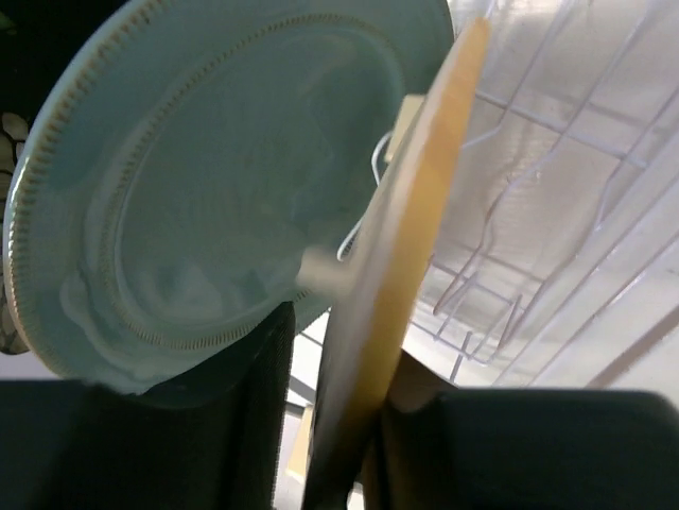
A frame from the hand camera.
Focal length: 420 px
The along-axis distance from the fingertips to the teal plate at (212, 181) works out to 0.040 m.
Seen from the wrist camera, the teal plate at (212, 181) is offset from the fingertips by 0.042 m left.
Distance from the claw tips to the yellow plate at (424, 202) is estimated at 0.081 m.
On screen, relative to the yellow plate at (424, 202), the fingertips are lower.
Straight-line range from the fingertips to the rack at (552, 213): 0.174 m.
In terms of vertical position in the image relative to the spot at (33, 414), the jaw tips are further up.
